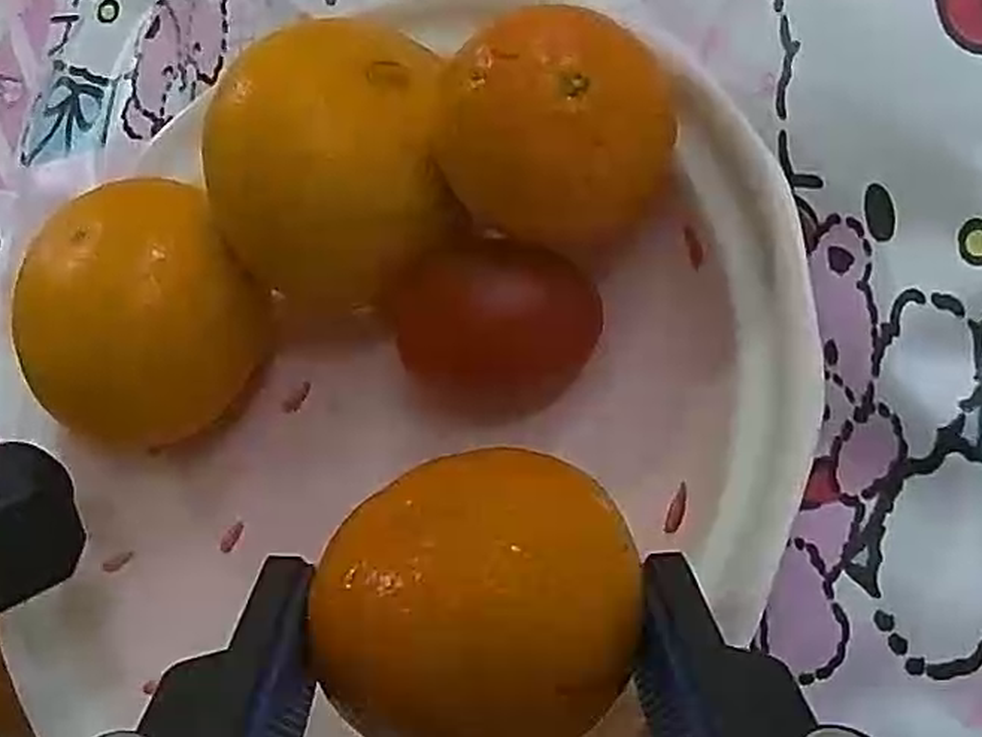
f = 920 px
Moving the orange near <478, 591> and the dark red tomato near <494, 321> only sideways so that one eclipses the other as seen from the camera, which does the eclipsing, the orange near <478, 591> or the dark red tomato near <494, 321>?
the orange
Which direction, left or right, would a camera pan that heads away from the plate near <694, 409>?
left
